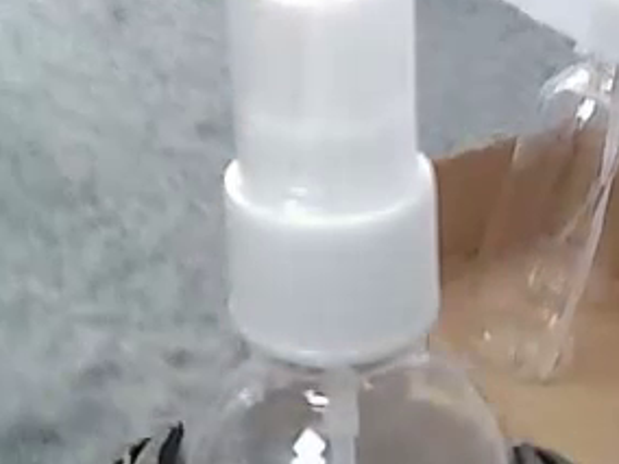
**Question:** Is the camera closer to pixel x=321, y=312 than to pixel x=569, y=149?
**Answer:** yes

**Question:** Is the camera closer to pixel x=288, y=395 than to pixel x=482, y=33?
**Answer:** yes

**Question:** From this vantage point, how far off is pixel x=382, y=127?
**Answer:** roughly 9 centimetres

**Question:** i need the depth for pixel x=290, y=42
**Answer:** roughly 9 centimetres

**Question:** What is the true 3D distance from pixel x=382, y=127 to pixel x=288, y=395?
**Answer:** roughly 3 centimetres

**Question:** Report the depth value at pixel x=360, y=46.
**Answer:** roughly 9 centimetres

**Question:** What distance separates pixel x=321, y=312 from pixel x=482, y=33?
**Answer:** roughly 56 centimetres

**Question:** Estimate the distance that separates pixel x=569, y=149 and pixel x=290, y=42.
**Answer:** roughly 27 centimetres

